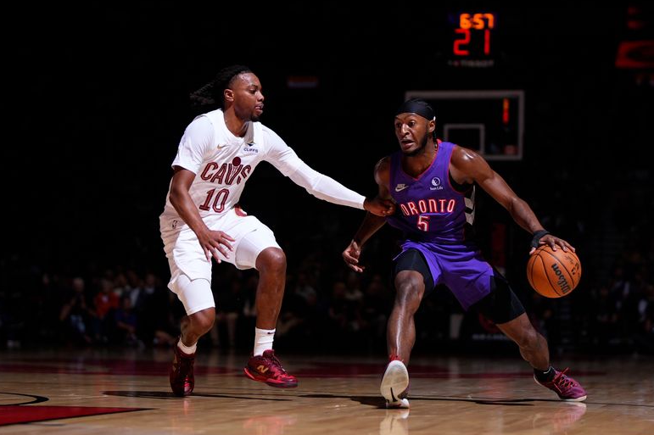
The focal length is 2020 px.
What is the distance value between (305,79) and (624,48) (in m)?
8.48

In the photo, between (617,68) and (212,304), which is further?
(617,68)

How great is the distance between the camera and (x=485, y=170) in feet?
35.9

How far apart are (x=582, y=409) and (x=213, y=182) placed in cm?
267

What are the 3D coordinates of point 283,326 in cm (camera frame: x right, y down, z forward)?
(-59, 150, 2766)

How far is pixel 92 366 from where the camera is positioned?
61.1 ft

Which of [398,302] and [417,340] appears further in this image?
[417,340]

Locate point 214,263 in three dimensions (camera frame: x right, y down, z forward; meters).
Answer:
(-1.80, 0.73, 32.28)

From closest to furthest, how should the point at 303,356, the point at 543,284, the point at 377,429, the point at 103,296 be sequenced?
the point at 377,429
the point at 543,284
the point at 303,356
the point at 103,296

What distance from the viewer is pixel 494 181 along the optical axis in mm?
11007

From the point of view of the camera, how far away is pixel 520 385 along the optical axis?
14.3m

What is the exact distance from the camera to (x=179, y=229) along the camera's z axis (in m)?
11.8

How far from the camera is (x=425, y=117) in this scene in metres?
11.1

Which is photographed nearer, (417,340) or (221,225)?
(221,225)

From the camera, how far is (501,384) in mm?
14364

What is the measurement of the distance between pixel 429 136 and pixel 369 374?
6.01m

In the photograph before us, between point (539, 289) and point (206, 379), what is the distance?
4.95 metres

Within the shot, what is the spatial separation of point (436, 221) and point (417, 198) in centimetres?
19

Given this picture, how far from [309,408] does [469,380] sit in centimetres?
529

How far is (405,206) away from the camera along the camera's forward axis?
11.3 meters

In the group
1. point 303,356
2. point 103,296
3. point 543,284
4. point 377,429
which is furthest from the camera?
point 103,296

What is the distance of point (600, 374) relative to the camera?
56.5ft

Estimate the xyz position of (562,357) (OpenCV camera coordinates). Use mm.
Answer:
(2770, 1644, 23744)
